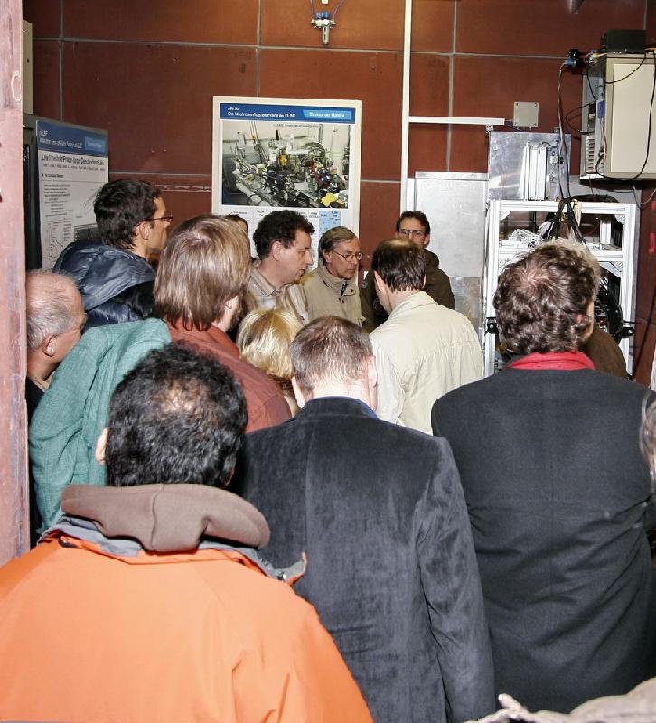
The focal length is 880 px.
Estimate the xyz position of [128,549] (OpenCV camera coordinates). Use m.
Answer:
(-0.24, 0.23, 1.07)

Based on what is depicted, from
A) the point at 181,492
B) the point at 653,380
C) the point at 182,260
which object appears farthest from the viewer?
the point at 653,380

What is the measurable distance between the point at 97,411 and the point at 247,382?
1.28 ft

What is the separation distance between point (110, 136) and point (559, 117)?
11.1 feet

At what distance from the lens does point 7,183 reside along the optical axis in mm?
1570

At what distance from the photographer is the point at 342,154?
21.8ft

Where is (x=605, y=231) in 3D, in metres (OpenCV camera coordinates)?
(1.94, -0.91, 6.11)

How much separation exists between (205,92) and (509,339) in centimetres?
519

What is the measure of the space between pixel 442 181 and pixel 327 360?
5103 mm

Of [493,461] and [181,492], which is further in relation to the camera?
[493,461]

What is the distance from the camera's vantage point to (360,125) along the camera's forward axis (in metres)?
6.60

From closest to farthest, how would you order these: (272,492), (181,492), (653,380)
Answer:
(181,492), (272,492), (653,380)

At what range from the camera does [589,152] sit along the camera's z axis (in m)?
6.08

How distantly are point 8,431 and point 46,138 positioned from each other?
3111 millimetres

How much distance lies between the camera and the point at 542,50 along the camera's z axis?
655 centimetres

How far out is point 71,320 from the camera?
7.91 ft

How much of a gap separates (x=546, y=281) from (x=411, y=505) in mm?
687

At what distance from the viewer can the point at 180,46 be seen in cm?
657

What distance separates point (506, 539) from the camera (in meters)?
1.82

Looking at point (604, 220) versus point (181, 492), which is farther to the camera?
point (604, 220)

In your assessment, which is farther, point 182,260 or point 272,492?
point 182,260

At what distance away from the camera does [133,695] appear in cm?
101

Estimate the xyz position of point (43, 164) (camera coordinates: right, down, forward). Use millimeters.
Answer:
(-1402, -970, 4320)
